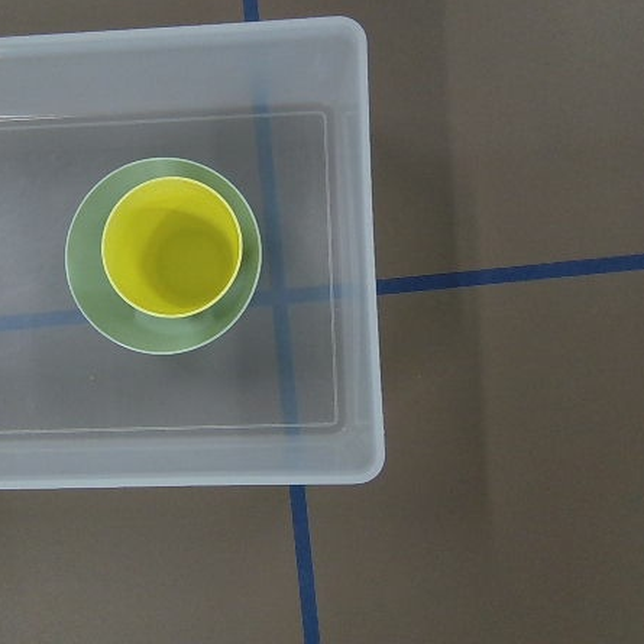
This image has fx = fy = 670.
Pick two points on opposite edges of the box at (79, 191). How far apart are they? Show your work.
Real size ≈ 23.7 cm
Edge pixels: (77, 33), (85, 485)
Size in pixels = sqrt((85 - 77)^2 + (485 - 33)^2) = 452 px
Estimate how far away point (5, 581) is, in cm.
44.2
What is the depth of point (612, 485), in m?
0.424
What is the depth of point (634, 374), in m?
0.427
